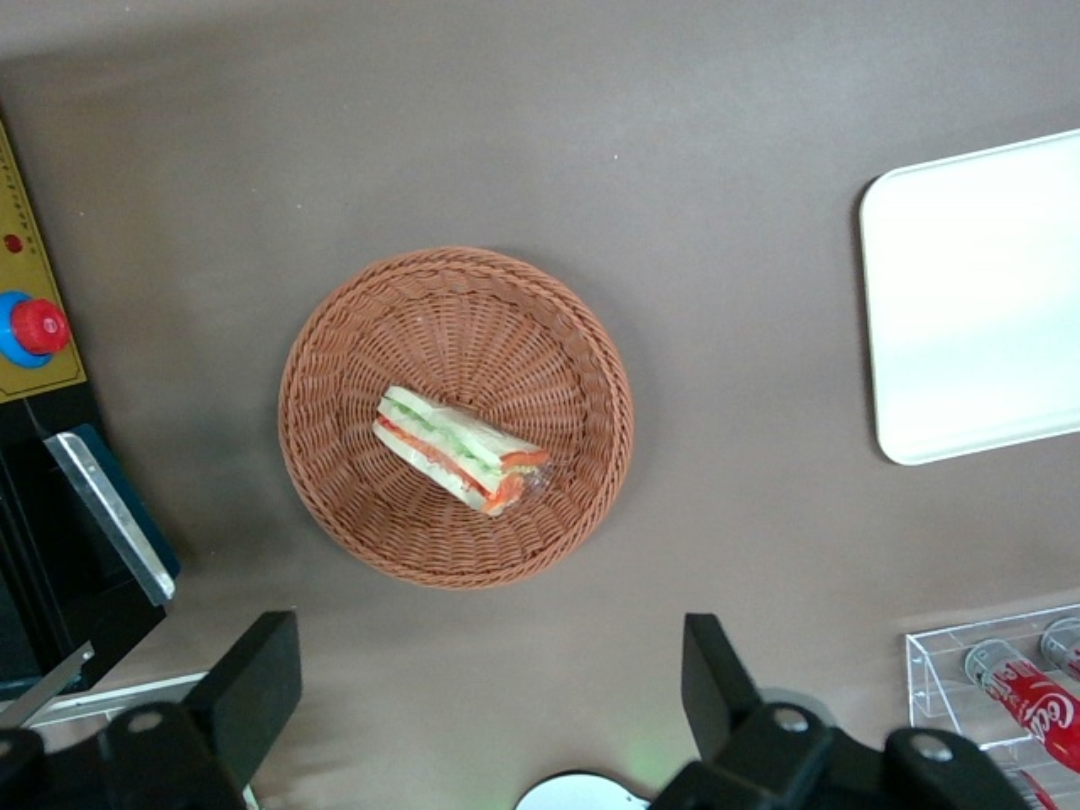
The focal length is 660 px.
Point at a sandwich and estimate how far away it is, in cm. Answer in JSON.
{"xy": [478, 463], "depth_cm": 48.7}
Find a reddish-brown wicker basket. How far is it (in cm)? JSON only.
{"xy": [466, 328], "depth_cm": 56.0}
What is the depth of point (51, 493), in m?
0.486
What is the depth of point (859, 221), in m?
0.556
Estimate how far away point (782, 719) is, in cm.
10.4
